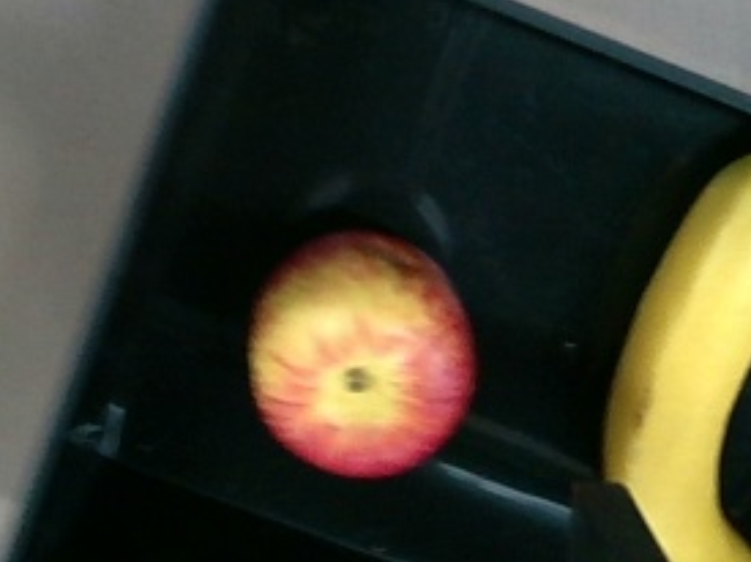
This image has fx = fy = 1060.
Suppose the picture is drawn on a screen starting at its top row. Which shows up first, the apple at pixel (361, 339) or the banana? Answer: the banana
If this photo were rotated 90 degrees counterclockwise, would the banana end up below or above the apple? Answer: above
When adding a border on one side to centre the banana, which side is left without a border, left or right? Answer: left
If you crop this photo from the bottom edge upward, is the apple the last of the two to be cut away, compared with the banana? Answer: no
